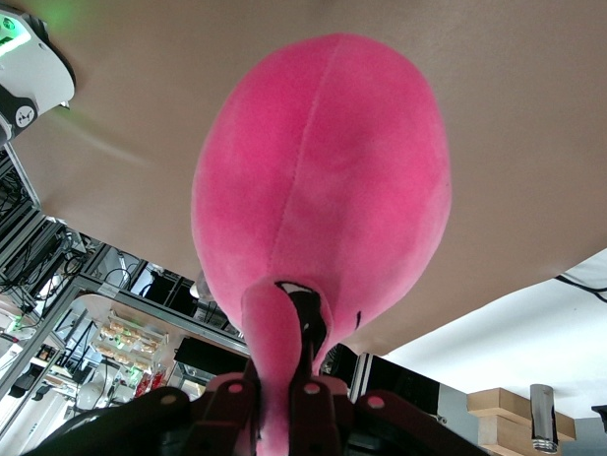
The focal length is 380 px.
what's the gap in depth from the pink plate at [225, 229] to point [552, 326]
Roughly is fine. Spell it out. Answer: not found
Find the toy and give the pixel. Answer: [324, 189]
